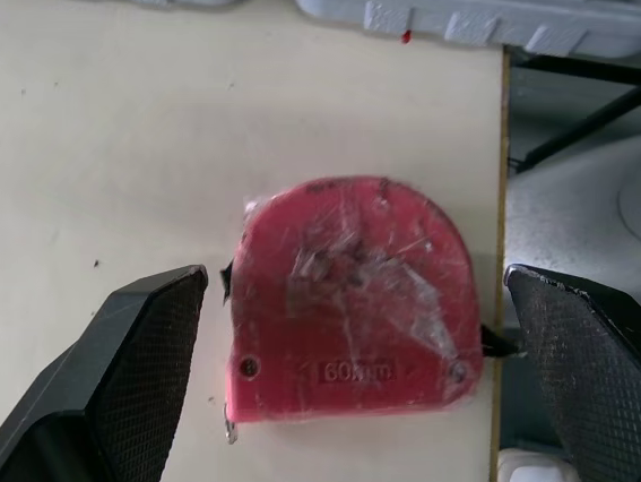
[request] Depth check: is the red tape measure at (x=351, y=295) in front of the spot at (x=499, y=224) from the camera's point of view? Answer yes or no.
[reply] yes
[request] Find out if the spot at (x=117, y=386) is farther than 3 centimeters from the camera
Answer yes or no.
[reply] yes
